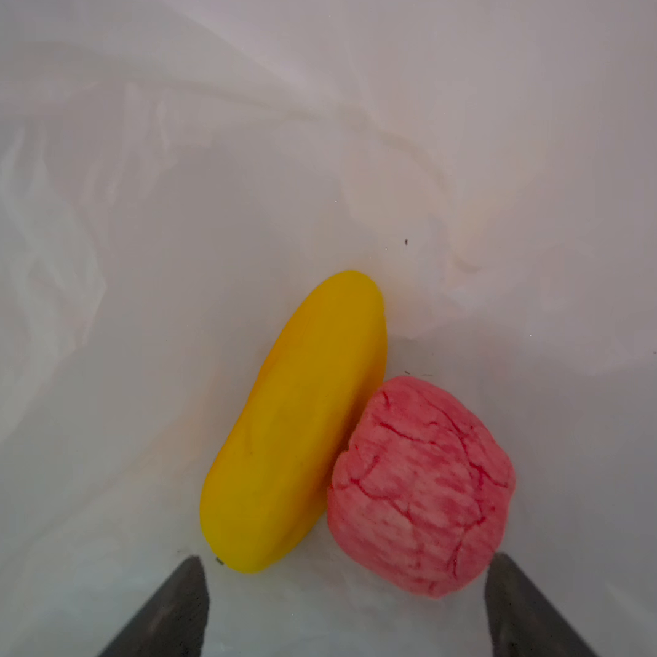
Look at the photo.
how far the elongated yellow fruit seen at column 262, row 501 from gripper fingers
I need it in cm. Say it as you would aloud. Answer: Six centimetres
